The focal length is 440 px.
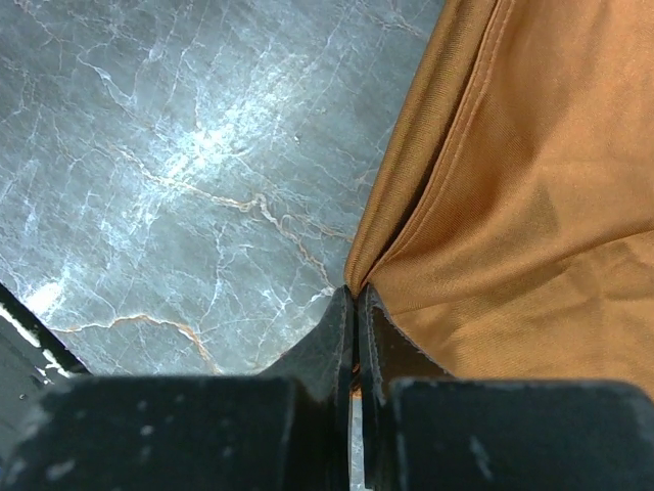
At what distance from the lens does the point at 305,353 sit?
91 millimetres

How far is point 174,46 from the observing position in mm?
177

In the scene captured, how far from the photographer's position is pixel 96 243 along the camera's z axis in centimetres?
19.5

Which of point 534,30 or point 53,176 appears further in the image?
point 53,176

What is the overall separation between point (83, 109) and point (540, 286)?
0.654ft

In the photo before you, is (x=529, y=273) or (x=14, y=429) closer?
(x=529, y=273)

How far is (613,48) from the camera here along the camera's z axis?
157 millimetres

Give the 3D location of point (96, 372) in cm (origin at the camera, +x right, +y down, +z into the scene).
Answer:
(-10.4, 5.8, 20.8)

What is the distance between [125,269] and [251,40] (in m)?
0.109

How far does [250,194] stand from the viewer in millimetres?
186

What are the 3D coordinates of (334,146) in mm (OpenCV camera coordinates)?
(3, -40, 179)

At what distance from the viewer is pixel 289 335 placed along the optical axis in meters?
0.197

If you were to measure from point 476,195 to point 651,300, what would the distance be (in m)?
0.086

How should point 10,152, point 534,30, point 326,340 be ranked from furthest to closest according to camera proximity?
1. point 10,152
2. point 534,30
3. point 326,340

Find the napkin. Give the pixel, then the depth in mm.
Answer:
(626,205), 164 mm

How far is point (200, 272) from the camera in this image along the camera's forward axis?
0.637 feet

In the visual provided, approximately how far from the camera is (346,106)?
0.576 feet

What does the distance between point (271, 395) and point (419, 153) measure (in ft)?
0.472
